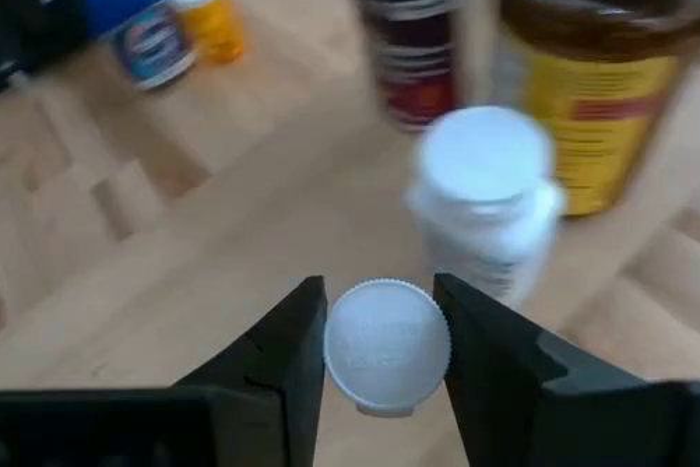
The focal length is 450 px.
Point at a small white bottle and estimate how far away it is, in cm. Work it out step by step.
Position in the image: (484, 193)
Edge pixels: (415, 170), (557, 227)
Apparent size = sqrt((557 - 415)**2 + (227 - 170)**2) = 153 px
Actual size ~ 5.1 cm
Distance from the camera = focal length * actual size / apparent size = 450 * 5.1 / 153 = 15.0 cm
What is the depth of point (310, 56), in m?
0.38
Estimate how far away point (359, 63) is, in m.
0.36
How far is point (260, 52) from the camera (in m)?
0.40
